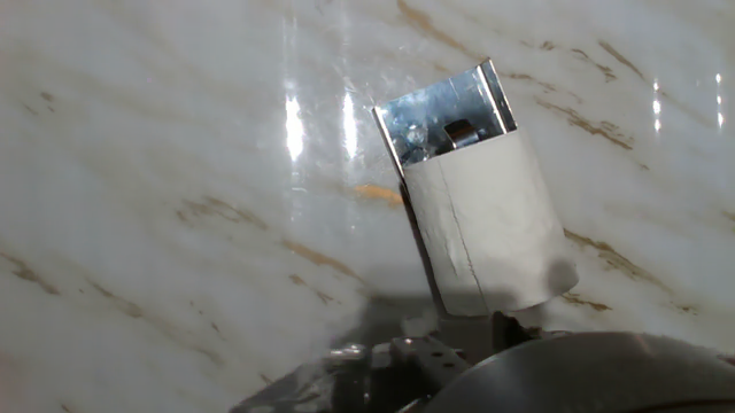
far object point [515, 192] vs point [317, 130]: point [317, 130]
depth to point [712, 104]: 42.4 centimetres
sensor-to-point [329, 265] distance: 41.3 centimetres
